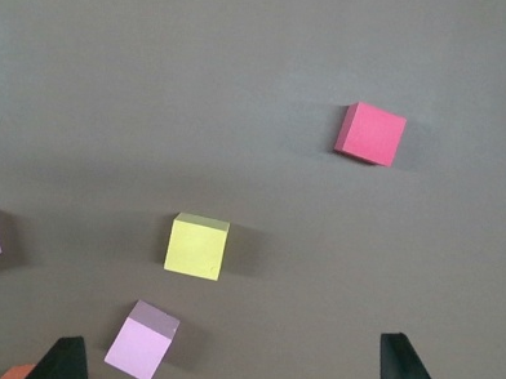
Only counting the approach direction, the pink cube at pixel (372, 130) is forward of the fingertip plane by 16.1 in.
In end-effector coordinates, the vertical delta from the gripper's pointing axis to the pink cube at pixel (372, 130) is 1.8 in up.
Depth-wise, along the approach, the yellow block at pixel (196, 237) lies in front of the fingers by 15.8 in.
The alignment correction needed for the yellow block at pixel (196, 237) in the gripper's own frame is 2.6 in left and 3.0 in down.
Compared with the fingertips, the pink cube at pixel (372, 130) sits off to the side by 5.3 in right.
